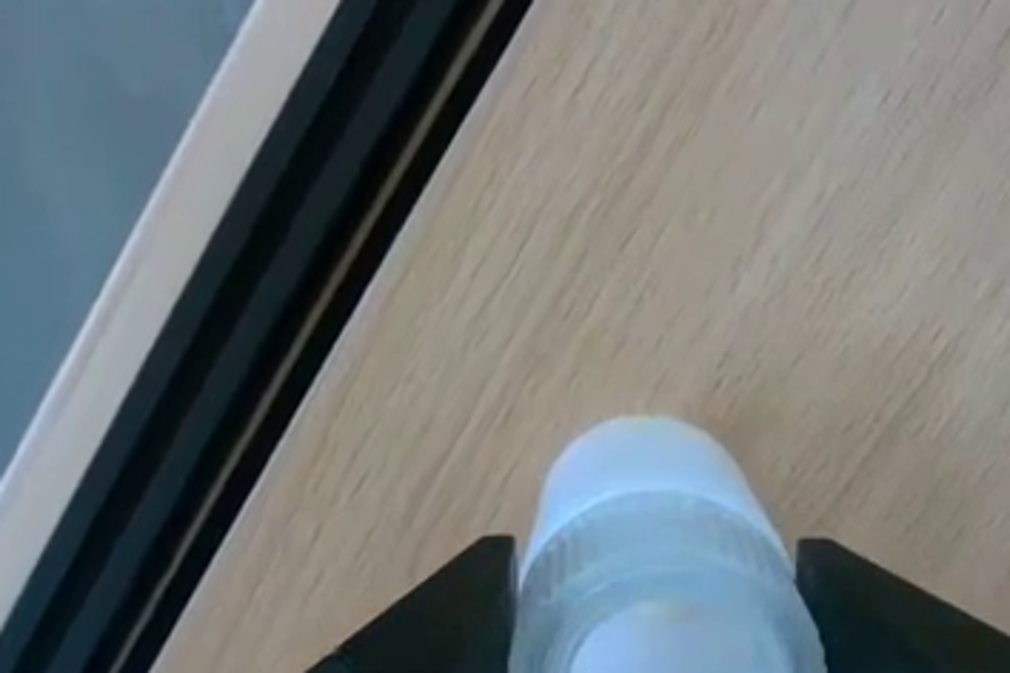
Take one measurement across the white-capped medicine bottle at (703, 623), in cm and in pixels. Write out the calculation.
Actual span ≈ 2.7 cm
Edge pixels: (514, 623), (814, 623)
Span in pixels = 814 − 514 = 300 px
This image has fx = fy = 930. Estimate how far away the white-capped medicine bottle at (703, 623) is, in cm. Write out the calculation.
Distance = focal length × actual span ÷ span in pixels = 930 × 2.7 ÷ 300 = 8.4 cm
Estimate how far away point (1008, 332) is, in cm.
15.2
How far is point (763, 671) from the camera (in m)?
0.080
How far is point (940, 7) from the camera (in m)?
0.145
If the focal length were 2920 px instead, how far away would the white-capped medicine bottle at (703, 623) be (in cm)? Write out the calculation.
Distance = focal length × actual span ÷ span in pixels = 2920 × 2.7 ÷ 300 = 26.3 cm
